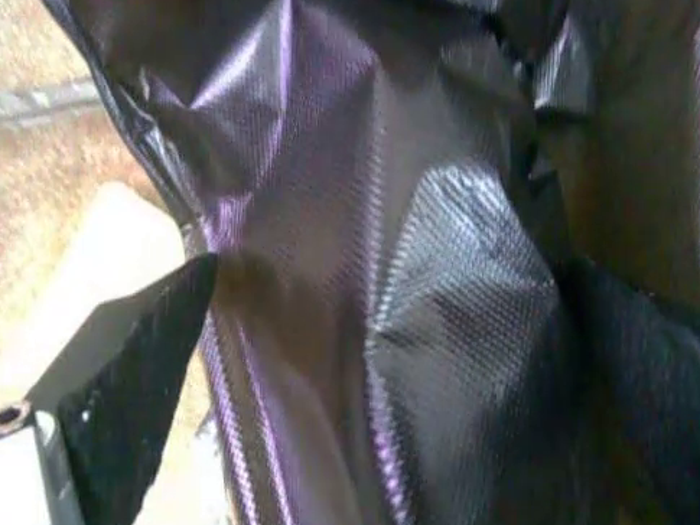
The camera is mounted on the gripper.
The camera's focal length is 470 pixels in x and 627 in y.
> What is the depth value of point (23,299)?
That's 31.6 cm.
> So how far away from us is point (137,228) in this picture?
That's 32.7 cm.
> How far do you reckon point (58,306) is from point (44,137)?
About 9.5 cm, straight-line.
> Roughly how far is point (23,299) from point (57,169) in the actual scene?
The distance is about 7.2 cm.
